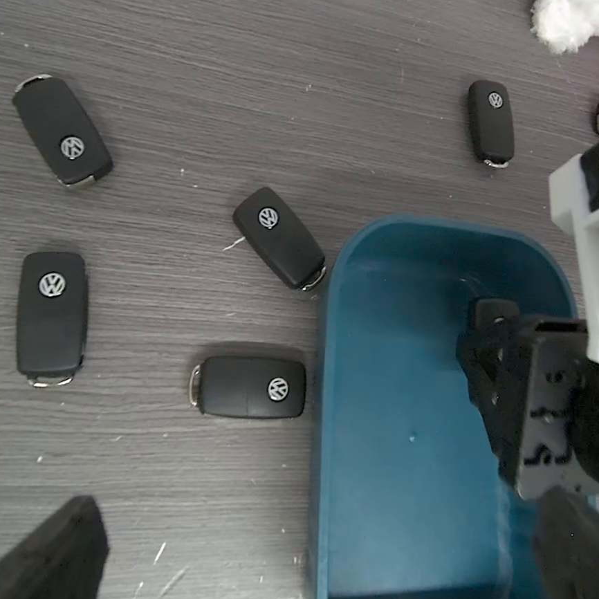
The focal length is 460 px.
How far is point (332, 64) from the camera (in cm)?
36.7
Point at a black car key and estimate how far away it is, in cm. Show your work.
Location: (56, 122)
Opposite edges: (30, 78), (93, 182)
Size in pixels = sqrt((93 - 30)^2 + (182 - 78)^2) = 122 px
Physical size ≈ 7.2 cm
Distance = focal length * physical size / size in pixels = 460 * 7.2 / 122 = 27.1 cm
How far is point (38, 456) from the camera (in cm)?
25.2
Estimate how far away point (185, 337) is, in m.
0.289
